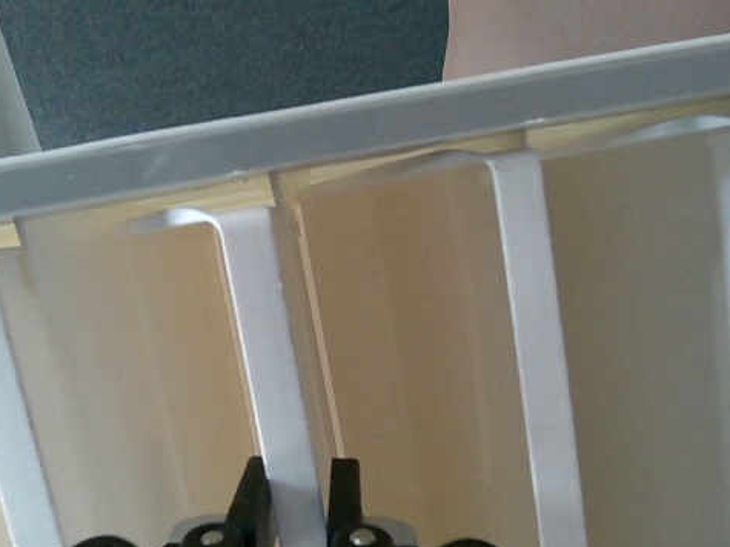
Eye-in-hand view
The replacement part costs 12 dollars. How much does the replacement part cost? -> 12 dollars
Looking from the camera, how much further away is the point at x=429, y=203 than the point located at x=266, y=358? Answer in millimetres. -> 66
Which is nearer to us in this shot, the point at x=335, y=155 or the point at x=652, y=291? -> point at x=335, y=155
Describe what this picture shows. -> A close, tilted view of beige panels separated by pale silvery upright strips beneath a long grey rail, with a dark blue-grey surface beyond.
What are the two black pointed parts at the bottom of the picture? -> Gripper fingers
